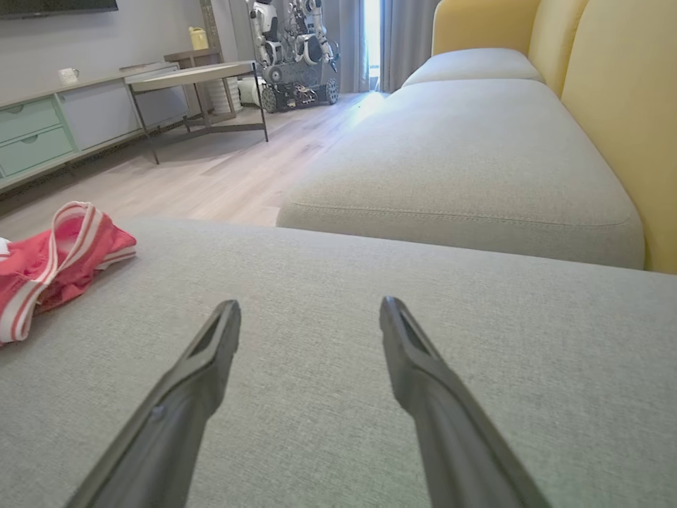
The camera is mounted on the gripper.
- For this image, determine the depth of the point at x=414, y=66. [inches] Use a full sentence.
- Relative to the camera, the point at x=414, y=66 sits at a depth of 133.1 inches.
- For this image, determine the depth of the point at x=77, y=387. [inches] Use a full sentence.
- Relative to the camera, the point at x=77, y=387 sits at a depth of 9.2 inches.
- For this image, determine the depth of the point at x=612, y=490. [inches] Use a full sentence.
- Relative to the camera, the point at x=612, y=490 sits at a depth of 6.4 inches.
